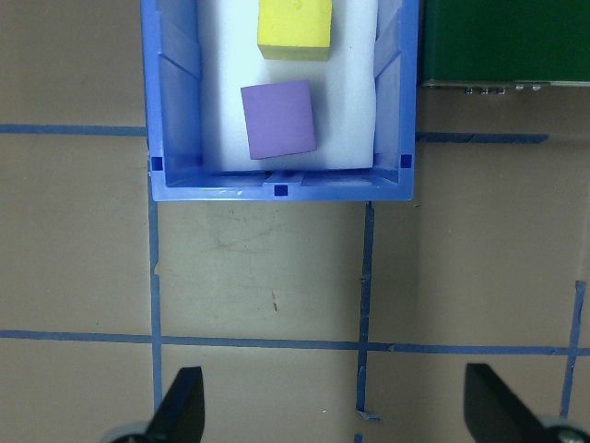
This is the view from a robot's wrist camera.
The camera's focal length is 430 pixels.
(1) Edge to edge, how wide is the purple block near [277, 118]? Reply in plain English.
Solution: The estimated width of the purple block near [277, 118] is 2.2 inches.
(2) How far is the yellow block near [295, 29] to the purple block near [277, 118]? Reply in plain English.
Solution: Between the yellow block near [295, 29] and the purple block near [277, 118], the distance is 2.9 inches.
(3) From where this photo was taken, how far away is the purple block near [277, 118]? Reply in plain English.
Solution: Looking through the camera, the purple block near [277, 118] is about 14.3 inches away.
